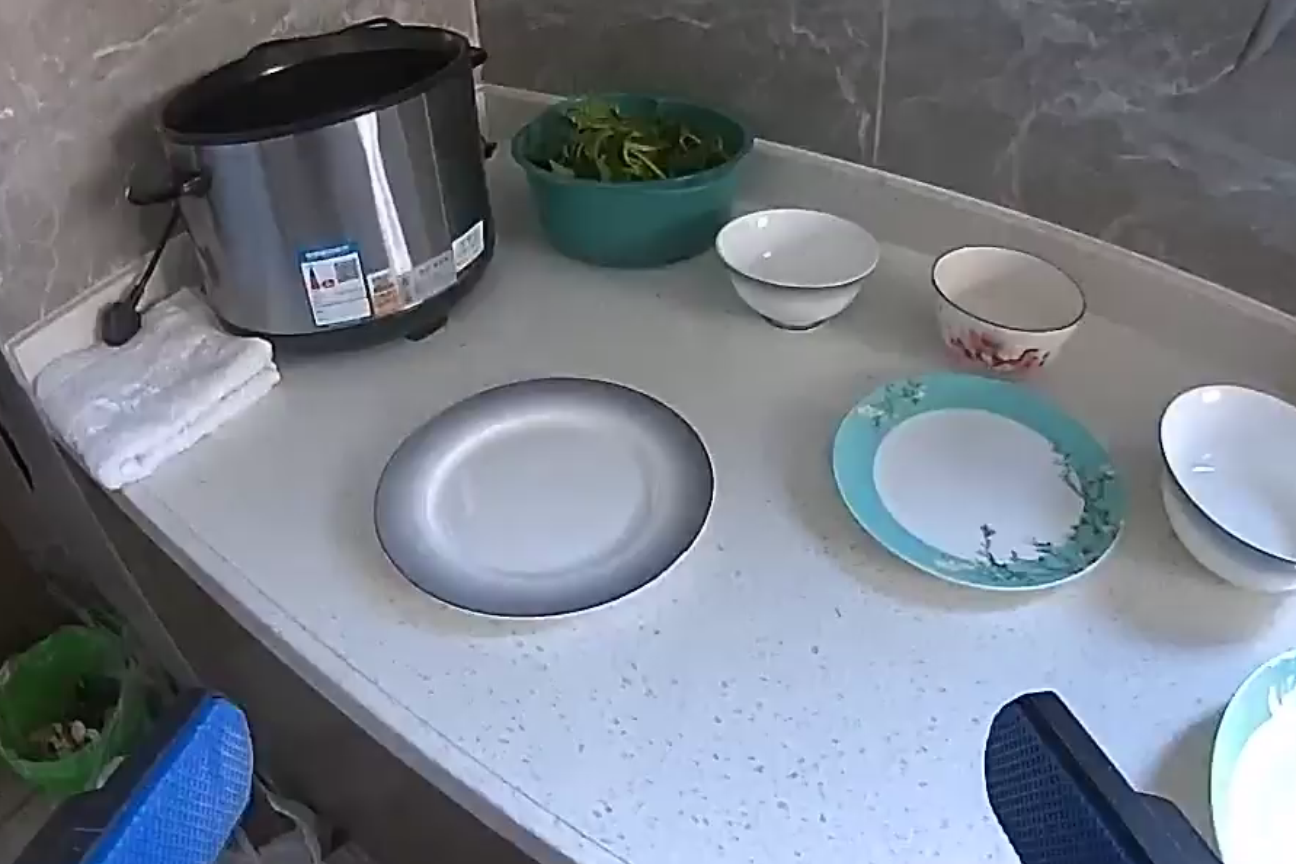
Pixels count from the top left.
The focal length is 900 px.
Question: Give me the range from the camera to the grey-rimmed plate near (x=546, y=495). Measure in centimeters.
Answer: 54.2 cm.

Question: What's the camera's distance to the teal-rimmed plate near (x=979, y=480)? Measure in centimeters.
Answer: 52.7 cm.

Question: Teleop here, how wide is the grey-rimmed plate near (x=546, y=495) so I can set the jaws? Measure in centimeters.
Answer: 20.0 cm.

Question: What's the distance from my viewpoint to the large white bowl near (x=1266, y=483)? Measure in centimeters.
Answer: 48.9 cm.

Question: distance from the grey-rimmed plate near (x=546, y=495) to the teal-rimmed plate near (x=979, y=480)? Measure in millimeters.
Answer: 268 mm.

